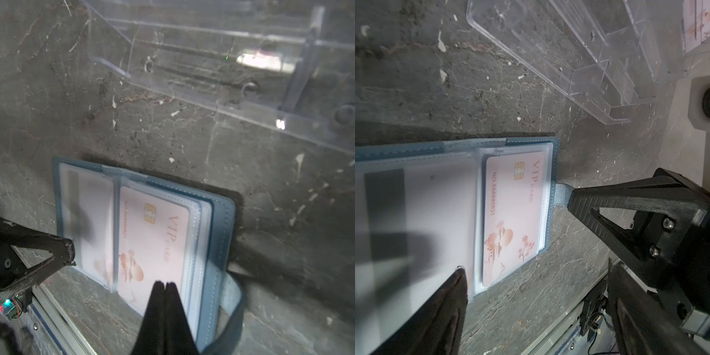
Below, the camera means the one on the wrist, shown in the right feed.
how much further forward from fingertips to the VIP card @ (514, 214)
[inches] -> 2.2 in
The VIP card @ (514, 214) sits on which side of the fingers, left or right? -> left
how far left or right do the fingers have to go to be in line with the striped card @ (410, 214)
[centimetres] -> left 5.8 cm
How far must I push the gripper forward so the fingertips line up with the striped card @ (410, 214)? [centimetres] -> 1.1 cm
